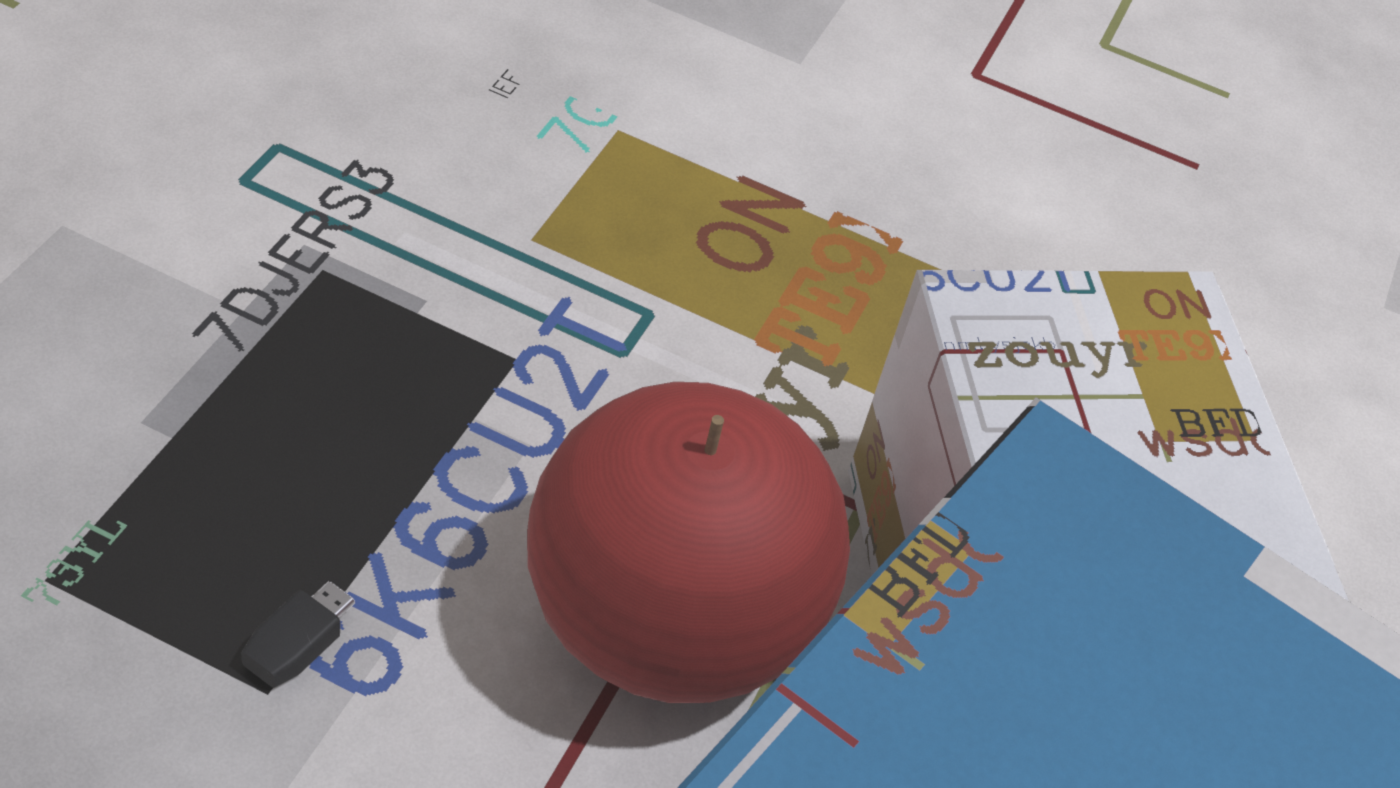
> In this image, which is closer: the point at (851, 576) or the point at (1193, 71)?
point at (851, 576)
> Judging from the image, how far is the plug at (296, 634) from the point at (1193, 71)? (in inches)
14
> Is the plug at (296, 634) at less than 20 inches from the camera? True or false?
True
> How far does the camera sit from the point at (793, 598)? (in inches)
15
